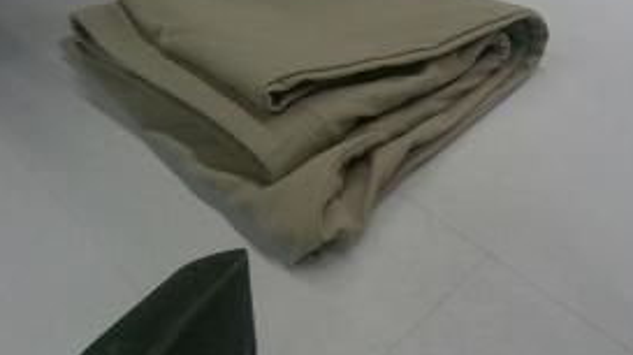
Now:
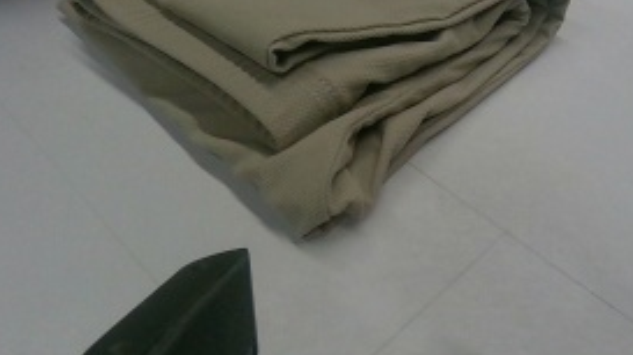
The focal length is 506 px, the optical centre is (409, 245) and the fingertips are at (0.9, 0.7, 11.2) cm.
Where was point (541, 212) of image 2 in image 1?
[523, 234]
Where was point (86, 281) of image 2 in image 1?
[84, 304]
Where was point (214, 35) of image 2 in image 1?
[213, 74]
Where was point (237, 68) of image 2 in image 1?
[234, 105]
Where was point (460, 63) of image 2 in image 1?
[444, 95]
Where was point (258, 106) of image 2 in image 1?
[253, 141]
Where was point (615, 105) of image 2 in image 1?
[594, 132]
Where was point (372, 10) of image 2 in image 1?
[363, 45]
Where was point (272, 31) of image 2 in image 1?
[268, 72]
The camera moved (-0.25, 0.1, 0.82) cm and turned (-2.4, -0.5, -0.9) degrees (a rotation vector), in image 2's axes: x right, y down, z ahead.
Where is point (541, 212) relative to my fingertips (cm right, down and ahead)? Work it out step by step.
Match in image 1: (523, 234)
Lens distortion: small
With the camera's turn undone = (523, 234) rotated by (2.4, 0.5, 0.9) degrees = (528, 215)
Shift in x = 528 - 541 = -13 px
Pixels from centre = 528 - 409 = 119 px
Depth = (focal length * move right - pixels from centre * move ahead) / shift = (506 * (-0.25) - 119 * 0.82) / (-13) = (-126.5 - 97.58) / (-13) = -224.08 / (-13) = 17.2 cm
Right of the camera = (x - centre x) * depth / focal length = (541 - 409) * 17.2 / 506 = 4.5 cm
Down from the camera = (y - centre y) * depth / focal length = (212 - 245) * 17.2 / 506 = -1.1 cm
From the fingertips = (right, down, depth) - fingertips = (4.5, -1.1, 17.2) - (0.9, 0.7, 11.2) = (3.6, -1.8, 6.0) cm
Between the fingers? no
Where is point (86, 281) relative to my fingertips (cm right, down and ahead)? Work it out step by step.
Match in image 1: (84, 304)
Lens distortion: small
With the camera's turn undone = (84, 304) rotated by (2.4, 0.5, 0.9) degrees = (91, 277)
Shift in x = 91 - 86 = 5 px, too small to triangulate
Depth by eye: about 16.1 cm
Right of the camera = (x - centre x) * depth / focal length = (86 - 409) * 16.1 / 506 = -10.3 cm
Down from the camera = (y - centre y) * depth / focal length = (281 - 245) * 16.1 / 506 = 1.1 cm
From the fingertips = (right, down, depth) - fingertips = (-10.3, 1.1, 16.1) - (0.9, 0.7, 11.2) = (-11.2, 0.4, 4.9) cm
Between the fingers? no
